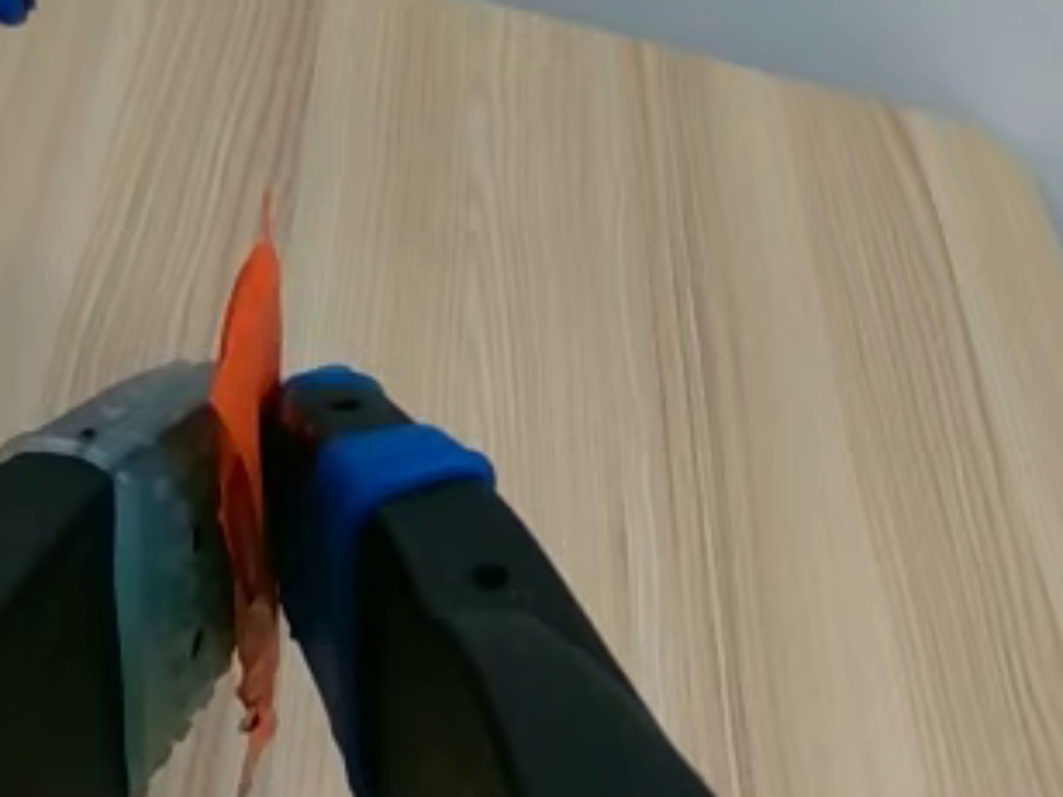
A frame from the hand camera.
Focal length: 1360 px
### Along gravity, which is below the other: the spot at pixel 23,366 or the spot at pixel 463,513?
The spot at pixel 23,366.

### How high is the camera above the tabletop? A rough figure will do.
0.41 m.

